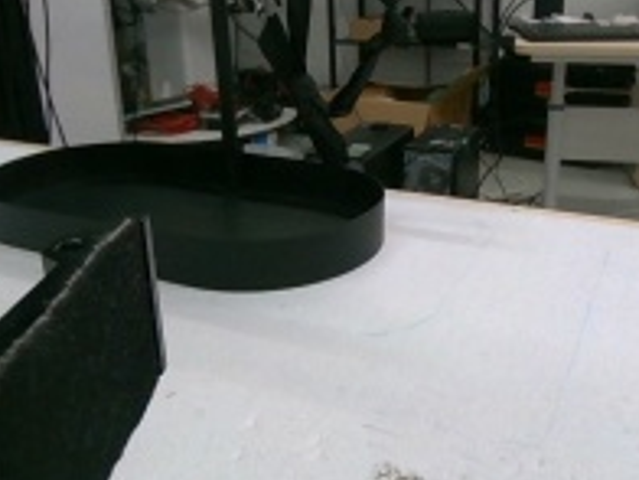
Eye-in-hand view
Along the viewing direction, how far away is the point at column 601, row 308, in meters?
0.349m
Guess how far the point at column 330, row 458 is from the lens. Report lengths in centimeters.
25.7cm
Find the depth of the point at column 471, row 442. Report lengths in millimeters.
259mm
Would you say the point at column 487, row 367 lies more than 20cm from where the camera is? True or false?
true
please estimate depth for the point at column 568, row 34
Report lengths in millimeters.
1480mm
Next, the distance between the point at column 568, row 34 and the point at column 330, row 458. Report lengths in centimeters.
143.4cm
